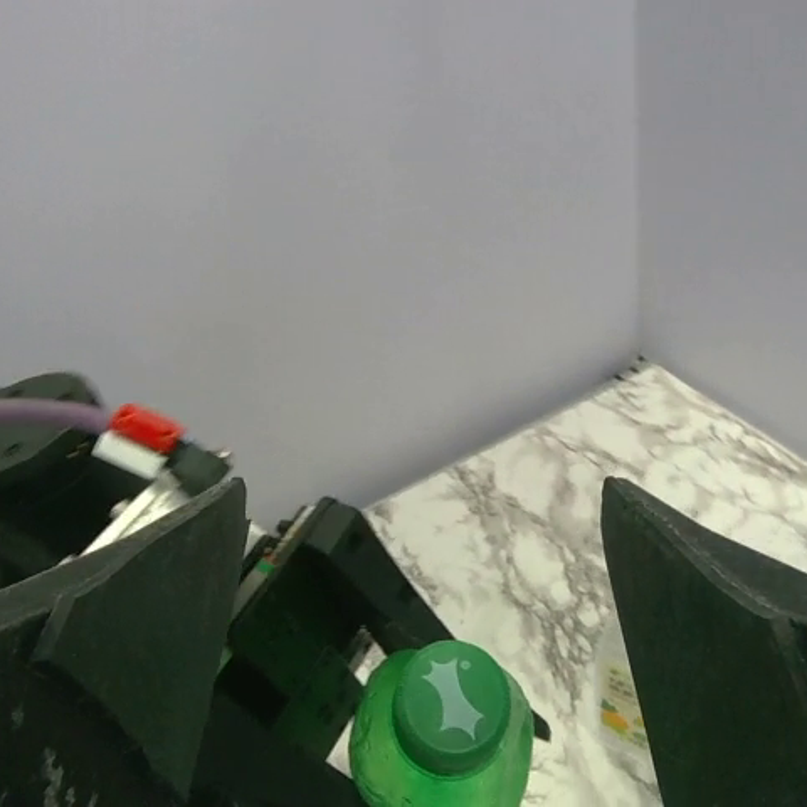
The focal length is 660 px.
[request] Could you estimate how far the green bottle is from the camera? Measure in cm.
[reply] 15.8
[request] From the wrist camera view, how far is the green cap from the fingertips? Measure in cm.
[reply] 5.4
